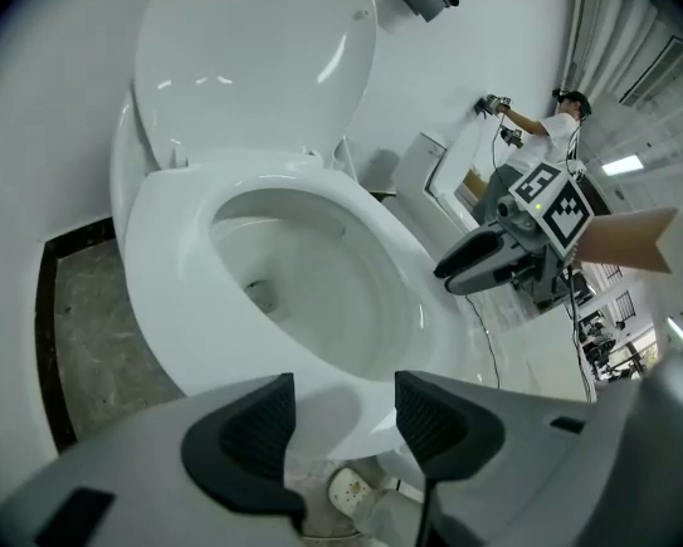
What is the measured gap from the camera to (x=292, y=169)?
294mm

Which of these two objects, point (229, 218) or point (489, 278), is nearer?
point (489, 278)

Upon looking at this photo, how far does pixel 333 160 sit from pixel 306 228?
0.521 ft

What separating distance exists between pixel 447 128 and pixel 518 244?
1.461 meters

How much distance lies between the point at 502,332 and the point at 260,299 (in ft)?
6.741

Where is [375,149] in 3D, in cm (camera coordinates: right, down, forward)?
(18.2, -68.6, 94.0)

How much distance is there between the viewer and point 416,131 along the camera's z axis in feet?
3.172

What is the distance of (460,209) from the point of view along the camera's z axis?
100.2 centimetres

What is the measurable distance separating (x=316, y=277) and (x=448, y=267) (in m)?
0.258

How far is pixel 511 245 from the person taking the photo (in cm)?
17.2

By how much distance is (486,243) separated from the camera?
0.756 feet

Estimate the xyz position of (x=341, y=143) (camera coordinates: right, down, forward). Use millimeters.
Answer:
(-1, -279, 368)

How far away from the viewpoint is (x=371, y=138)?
86.2 centimetres

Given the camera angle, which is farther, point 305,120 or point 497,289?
point 497,289

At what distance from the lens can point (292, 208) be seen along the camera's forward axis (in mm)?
333

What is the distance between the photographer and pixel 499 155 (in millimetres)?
1851

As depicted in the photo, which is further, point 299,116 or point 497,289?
point 497,289
